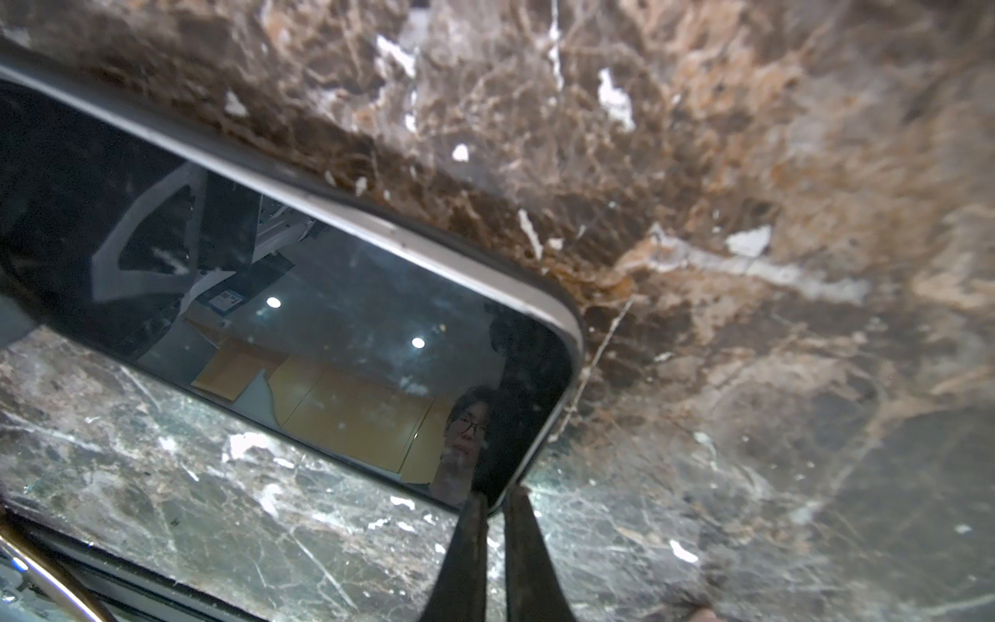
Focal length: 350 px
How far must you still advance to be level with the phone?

about 0.5 inches

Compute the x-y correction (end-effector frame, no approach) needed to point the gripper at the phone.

1.4 inches left; 1.8 inches up

